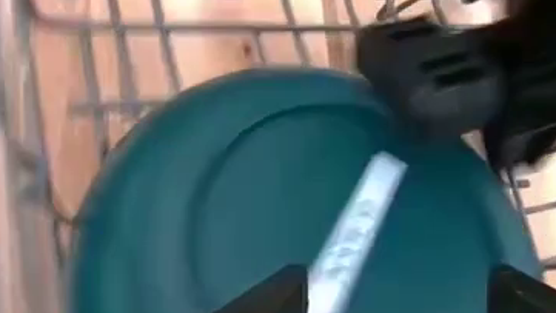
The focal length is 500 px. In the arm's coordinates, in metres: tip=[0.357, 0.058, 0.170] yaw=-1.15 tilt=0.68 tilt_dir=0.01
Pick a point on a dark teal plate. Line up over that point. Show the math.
Dark teal plate: pixel (274, 244)
Going straight down, the gripper lands at: (274, 305)
Offset right in the picture: about -0.015 m
Offset up in the picture: about 0.020 m
Picture right, in the arm's axes = (cos(yaw), sin(yaw)) = (cos(-1.15), sin(-1.15)) = (0.408, -0.913)
Picture up, in the arm's axes = (-sin(yaw), cos(yaw)) = (0.913, 0.408)
Move = offset right * picture right + offset up * picture up = -0.015 * (0.408, -0.913) + 0.020 * (0.913, 0.408) = (0.012, 0.022) m
Goal = tip + move = (0.357, 0.058) + (0.012, 0.022) = (0.369, 0.080) m
Length of the move = sqrt(0.012^2 + 0.022^2) = 0.025 m
Lined up already (within 0.02 m)? 0.025 >= 0.02, so no
